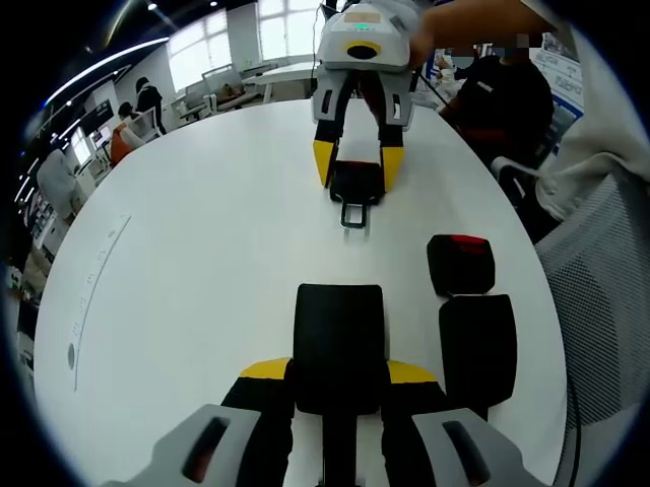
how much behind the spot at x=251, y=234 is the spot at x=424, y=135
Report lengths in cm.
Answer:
13.0 cm
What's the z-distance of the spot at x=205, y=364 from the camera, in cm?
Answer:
12.0 cm
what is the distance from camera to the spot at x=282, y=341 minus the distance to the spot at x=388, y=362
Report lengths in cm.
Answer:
3.6 cm
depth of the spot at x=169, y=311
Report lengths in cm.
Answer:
14.1 cm
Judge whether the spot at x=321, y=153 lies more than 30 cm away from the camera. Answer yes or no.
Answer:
no
